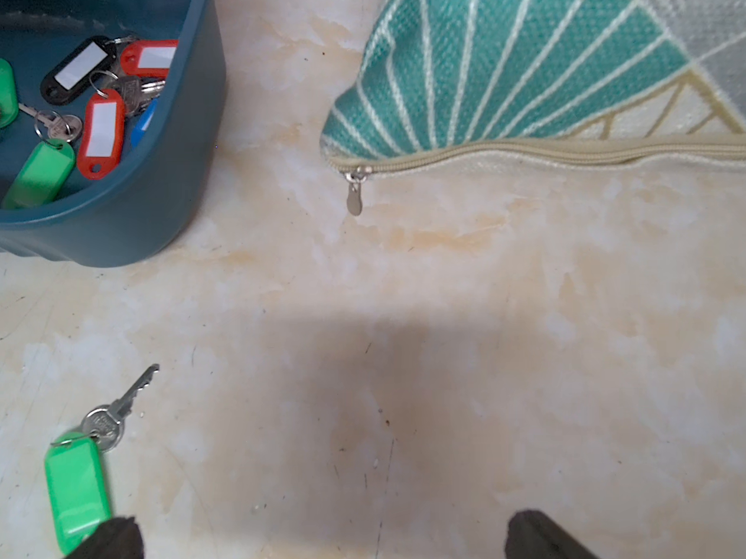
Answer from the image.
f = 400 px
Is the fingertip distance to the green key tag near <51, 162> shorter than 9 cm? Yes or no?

No.

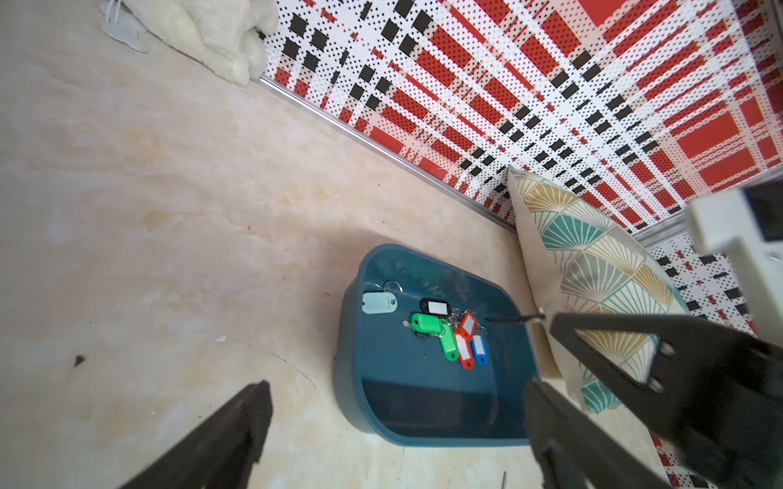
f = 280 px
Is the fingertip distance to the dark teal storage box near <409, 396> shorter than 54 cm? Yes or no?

Yes.

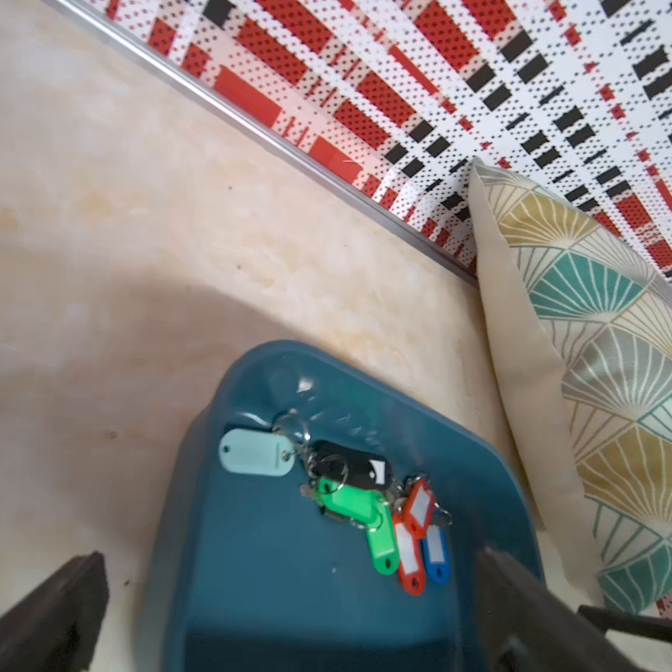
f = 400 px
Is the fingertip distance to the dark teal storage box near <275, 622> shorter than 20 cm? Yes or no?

Yes.

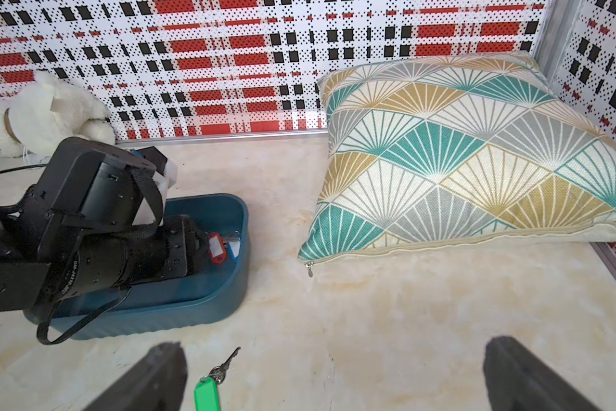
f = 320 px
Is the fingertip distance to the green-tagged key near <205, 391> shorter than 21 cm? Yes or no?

No.

